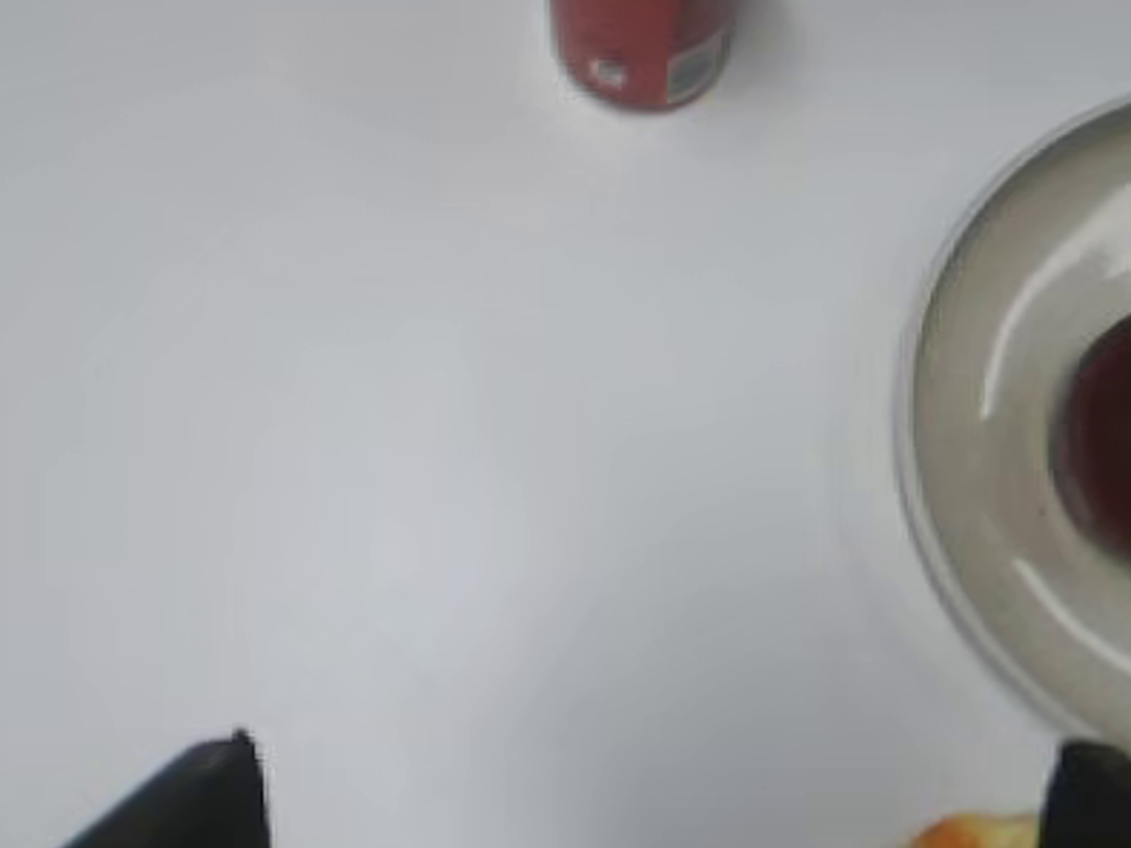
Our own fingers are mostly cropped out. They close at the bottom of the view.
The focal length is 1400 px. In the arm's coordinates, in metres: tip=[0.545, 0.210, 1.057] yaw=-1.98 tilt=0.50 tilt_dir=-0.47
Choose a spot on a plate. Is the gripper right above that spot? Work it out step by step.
Plate: pixel (1009, 574)
Going straight down, the gripper lands at: (595, 708)
Offset right in the image ≈ 0.119 m
Offset up in the image ≈ 0.041 m
Image right, in the arm's axes = (cos(yaw), sin(yaw)) = (cos(-1.98), sin(-1.98)) = (-0.398, -0.917)
Image up, in the arm's axes = (-sin(yaw), cos(yaw)) = (0.917, -0.398)
Move = offset right × image right + offset up × image up = 0.119 × (-0.398, -0.917) + 0.041 × (0.917, -0.398) = (-0.010, -0.125) m
Target = tip + move = (0.545, 0.210) + (-0.010, -0.125) = (0.535, 0.085) m
Length of the move = √((-0.010)² + (-0.125)²) = 0.125 m
Lined up (within 0.02 m)? 0.125 ≥ 0.02, so no
